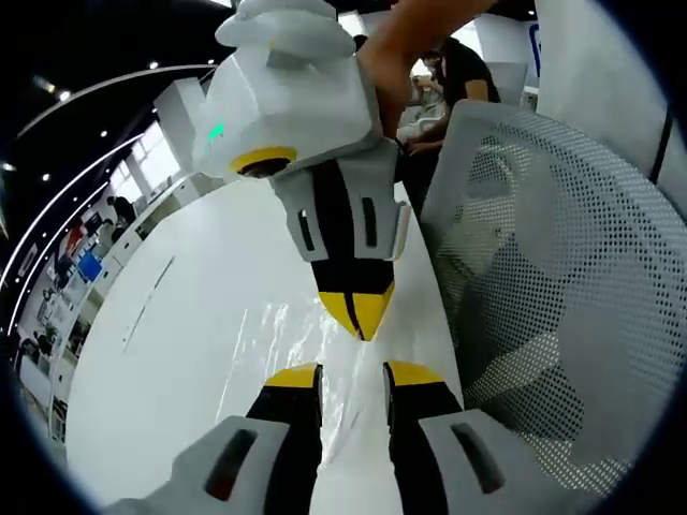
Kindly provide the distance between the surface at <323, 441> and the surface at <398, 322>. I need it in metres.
0.126 m
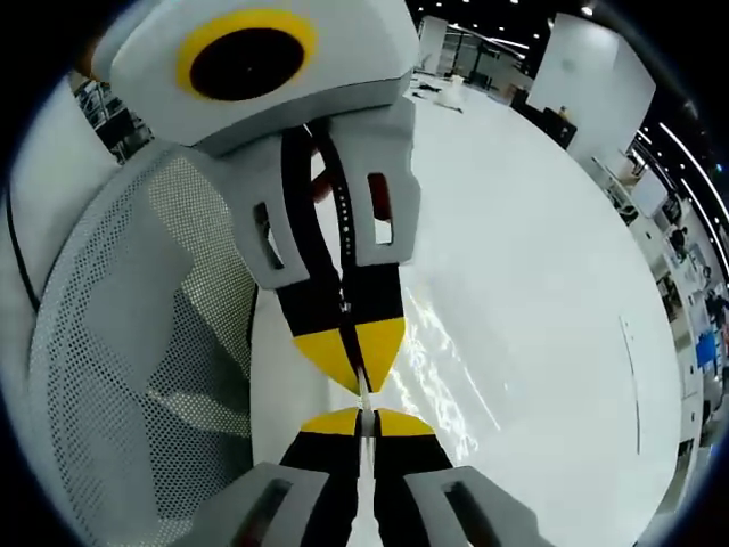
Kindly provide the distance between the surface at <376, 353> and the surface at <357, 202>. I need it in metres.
0.066 m
